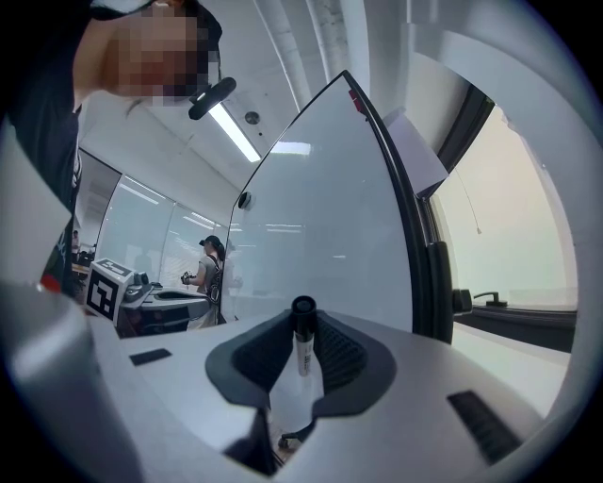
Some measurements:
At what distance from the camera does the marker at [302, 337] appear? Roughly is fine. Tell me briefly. 0.1 meters.
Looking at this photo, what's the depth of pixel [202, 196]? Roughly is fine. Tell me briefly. Looks like 2.7 meters.
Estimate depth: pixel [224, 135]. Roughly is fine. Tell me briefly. Around 2.1 meters.
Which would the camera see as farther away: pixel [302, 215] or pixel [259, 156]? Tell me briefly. Pixel [259, 156] is deeper.
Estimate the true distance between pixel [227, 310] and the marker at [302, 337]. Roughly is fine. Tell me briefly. That's roughly 0.9 meters.
